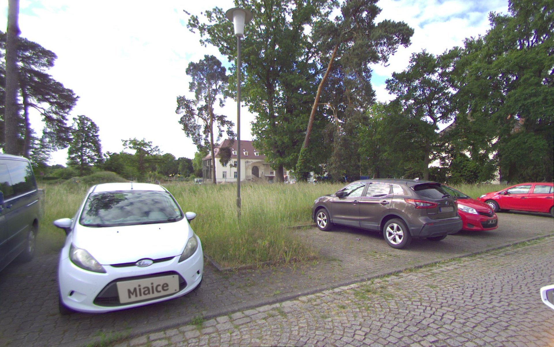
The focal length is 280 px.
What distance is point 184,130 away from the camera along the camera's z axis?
46745mm

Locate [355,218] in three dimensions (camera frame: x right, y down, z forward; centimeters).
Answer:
(208, 113, 776)

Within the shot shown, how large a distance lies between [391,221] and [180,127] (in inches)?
1804

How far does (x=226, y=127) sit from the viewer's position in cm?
4779

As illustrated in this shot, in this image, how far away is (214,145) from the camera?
1847 inches

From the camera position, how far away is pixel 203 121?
48.7 metres

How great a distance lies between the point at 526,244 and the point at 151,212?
8.60m

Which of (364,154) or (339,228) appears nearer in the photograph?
(339,228)

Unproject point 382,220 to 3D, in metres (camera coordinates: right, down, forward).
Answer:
(2.62, 1.08, 7.17)

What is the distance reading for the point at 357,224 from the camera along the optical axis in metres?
7.78

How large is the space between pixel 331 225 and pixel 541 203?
10.1 meters

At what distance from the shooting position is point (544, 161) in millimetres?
49027

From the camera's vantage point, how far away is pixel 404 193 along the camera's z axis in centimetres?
672

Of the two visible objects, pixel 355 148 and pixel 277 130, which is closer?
pixel 277 130

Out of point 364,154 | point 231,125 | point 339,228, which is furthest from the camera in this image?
point 364,154

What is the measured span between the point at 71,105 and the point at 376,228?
44332 millimetres

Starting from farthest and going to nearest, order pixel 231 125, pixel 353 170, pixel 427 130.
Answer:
pixel 353 170 > pixel 231 125 > pixel 427 130

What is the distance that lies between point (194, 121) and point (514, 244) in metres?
47.4

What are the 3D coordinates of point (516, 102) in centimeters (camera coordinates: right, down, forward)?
(2857, -844, 3415)

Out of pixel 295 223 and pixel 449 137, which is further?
pixel 449 137

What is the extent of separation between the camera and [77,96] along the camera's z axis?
126ft

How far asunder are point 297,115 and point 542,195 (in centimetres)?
2419

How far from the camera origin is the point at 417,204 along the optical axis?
6.27 meters
